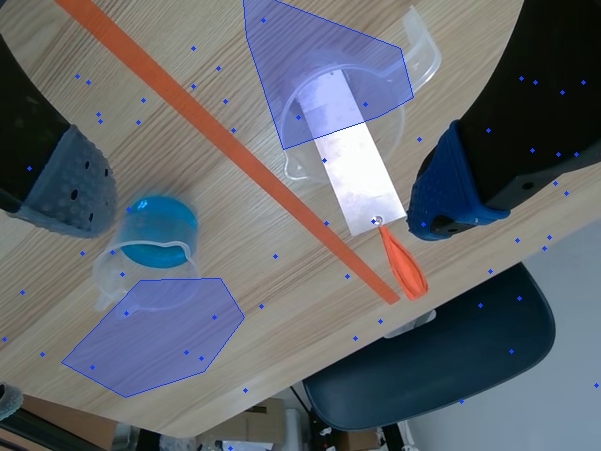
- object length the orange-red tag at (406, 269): 0.059 metres
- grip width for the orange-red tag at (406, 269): 0.016 metres
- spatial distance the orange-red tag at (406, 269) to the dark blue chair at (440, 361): 0.457 metres
